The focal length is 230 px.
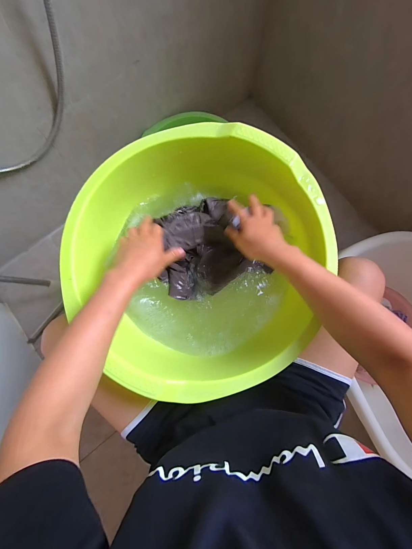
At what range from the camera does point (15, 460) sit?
19.2 centimetres

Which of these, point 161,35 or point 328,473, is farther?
point 161,35

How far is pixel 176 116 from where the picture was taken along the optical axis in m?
0.809

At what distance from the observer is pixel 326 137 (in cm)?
78.5

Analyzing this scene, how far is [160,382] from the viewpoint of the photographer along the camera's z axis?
32.7cm

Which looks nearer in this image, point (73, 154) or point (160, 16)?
point (160, 16)

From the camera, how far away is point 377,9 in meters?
0.509

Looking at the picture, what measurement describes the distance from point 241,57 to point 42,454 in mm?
1111

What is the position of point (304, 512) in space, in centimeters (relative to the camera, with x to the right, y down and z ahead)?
(7.7, 18.6, 17.7)

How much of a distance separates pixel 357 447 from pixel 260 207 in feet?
1.157

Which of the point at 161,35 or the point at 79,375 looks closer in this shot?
the point at 79,375

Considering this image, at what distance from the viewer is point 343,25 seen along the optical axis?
570 millimetres

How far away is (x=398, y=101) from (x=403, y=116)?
0.039m

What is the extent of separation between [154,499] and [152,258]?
0.923 ft

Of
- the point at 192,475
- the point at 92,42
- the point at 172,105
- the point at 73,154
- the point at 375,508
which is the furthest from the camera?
the point at 172,105

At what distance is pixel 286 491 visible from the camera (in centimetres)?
20.1

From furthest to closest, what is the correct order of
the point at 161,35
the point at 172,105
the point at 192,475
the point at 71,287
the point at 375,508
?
the point at 172,105, the point at 161,35, the point at 71,287, the point at 192,475, the point at 375,508

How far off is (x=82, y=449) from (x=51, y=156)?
894mm

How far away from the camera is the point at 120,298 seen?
1.022 feet

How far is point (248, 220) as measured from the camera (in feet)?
1.267

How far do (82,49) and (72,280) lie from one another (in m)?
0.521

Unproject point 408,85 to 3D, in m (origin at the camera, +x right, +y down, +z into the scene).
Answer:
(0.477, -0.445, 0.537)

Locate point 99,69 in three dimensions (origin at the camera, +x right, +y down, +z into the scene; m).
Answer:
(-0.254, -0.489, 0.544)
